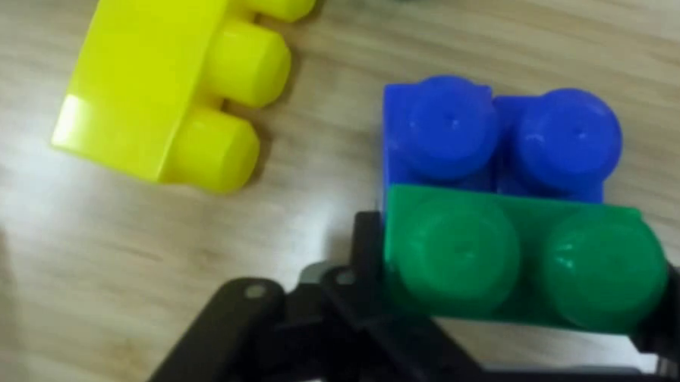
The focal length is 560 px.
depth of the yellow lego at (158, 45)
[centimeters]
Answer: 17.6 cm.
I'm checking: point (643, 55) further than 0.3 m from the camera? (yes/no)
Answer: No.
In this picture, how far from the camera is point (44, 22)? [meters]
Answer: 0.213 m.
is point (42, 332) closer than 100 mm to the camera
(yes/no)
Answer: No.
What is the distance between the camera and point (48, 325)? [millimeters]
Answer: 216 mm.
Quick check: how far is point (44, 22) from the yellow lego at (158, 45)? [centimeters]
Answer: 6.6 cm.
